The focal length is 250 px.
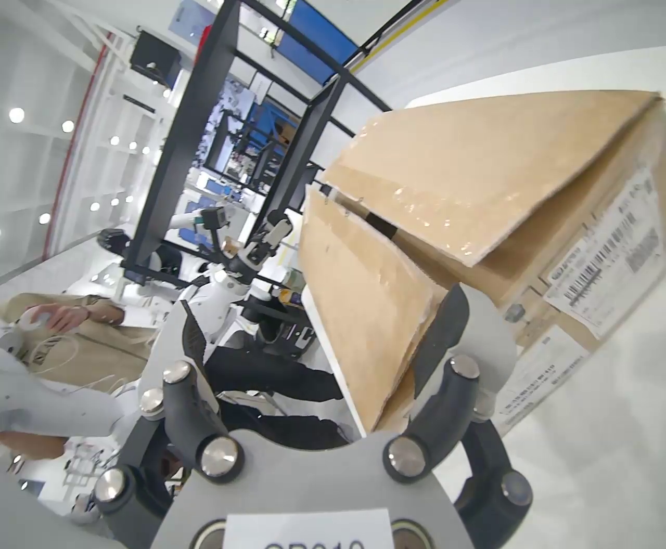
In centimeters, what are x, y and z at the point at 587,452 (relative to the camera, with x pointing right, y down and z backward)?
(20.3, 14.5, -17.8)

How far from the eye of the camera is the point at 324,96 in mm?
840

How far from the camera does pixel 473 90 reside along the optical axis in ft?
1.434

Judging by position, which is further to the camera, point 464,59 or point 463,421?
point 464,59

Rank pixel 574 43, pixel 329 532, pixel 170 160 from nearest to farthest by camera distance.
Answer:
pixel 329 532, pixel 170 160, pixel 574 43

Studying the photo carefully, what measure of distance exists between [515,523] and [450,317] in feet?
0.181

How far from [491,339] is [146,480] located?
0.351 feet

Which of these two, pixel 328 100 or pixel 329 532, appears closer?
pixel 329 532

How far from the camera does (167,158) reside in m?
0.642

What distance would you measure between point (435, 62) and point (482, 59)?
1.676 feet

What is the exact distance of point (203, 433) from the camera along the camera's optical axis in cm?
6.2

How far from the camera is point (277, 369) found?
95.3 centimetres

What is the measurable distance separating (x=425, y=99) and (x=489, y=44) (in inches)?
56.10

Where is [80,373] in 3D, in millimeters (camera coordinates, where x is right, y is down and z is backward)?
(-616, 257, -582)

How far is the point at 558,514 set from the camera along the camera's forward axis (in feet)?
0.578

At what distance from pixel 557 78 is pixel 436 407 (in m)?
0.464

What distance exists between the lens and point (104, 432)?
1.501ft

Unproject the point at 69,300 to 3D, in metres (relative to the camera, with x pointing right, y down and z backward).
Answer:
(-0.808, 0.097, -0.734)

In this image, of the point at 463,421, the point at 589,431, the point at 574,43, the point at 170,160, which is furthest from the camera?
the point at 574,43

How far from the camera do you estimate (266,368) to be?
93.1 centimetres

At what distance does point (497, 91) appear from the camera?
38.6cm

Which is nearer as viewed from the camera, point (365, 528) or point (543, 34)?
point (365, 528)

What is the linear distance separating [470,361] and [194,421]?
0.078 meters
